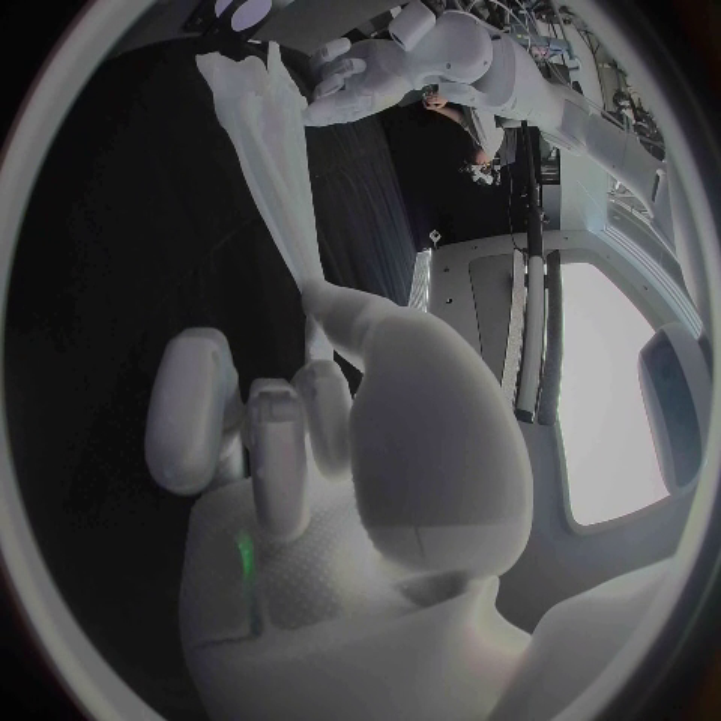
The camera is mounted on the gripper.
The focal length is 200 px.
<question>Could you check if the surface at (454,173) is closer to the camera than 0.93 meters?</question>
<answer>no</answer>
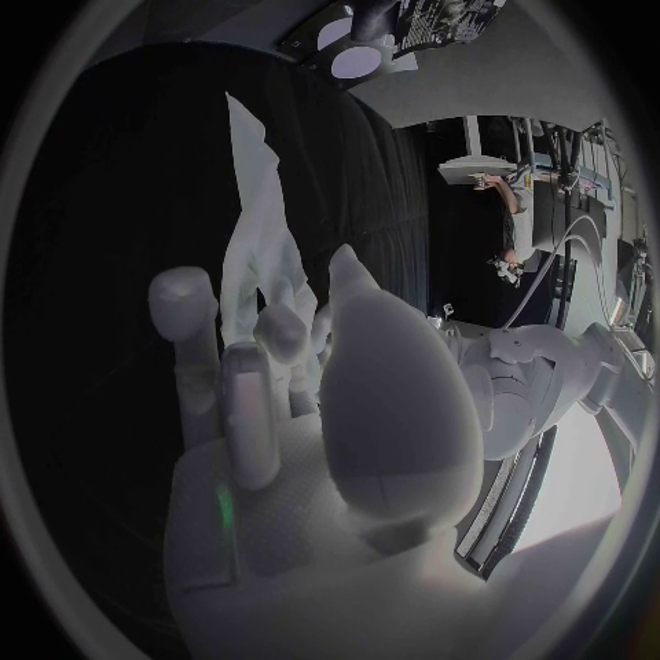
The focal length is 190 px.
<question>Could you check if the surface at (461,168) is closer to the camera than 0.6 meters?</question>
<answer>no</answer>
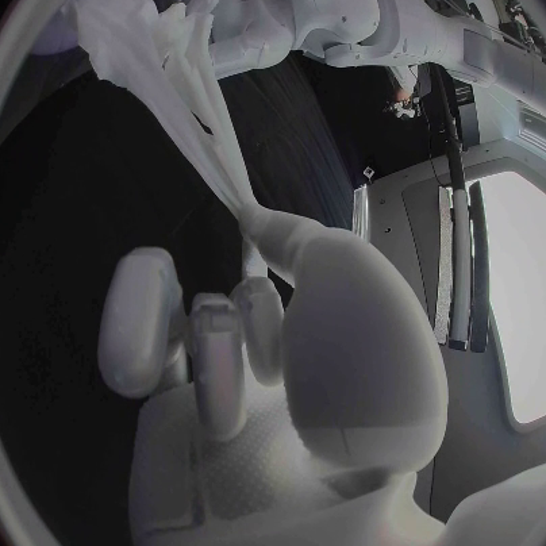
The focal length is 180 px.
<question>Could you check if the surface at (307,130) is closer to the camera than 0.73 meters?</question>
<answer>no</answer>
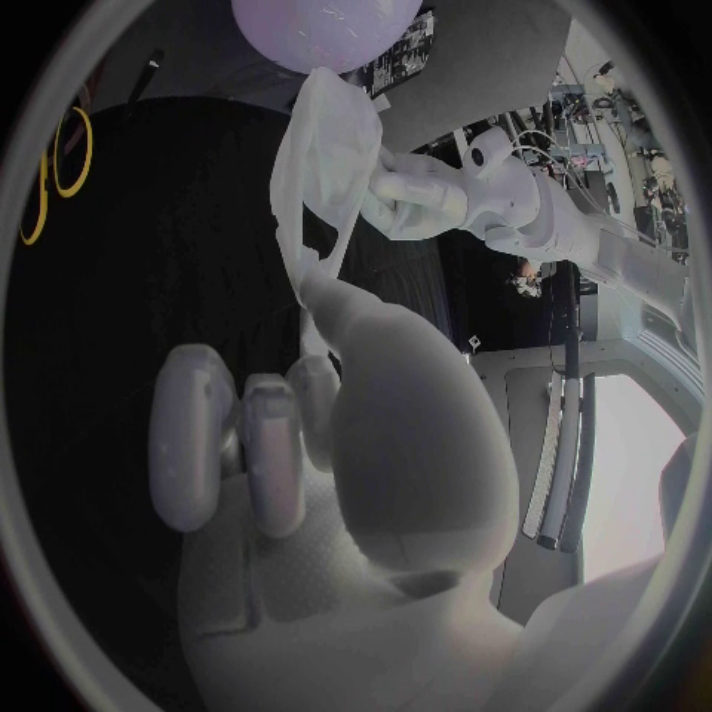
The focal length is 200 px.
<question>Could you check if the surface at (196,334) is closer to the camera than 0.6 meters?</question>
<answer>yes</answer>
